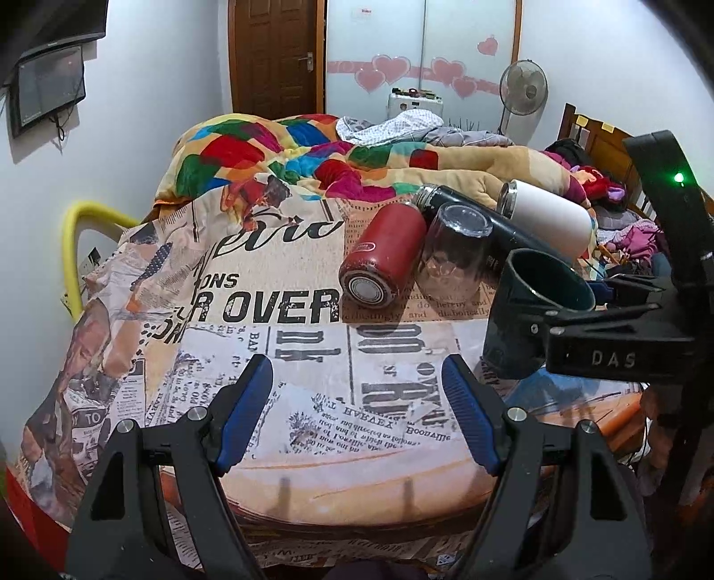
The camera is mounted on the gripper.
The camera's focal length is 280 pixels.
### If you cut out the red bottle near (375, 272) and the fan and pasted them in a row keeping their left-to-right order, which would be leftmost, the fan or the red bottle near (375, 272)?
the red bottle

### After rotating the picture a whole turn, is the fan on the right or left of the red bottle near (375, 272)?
right

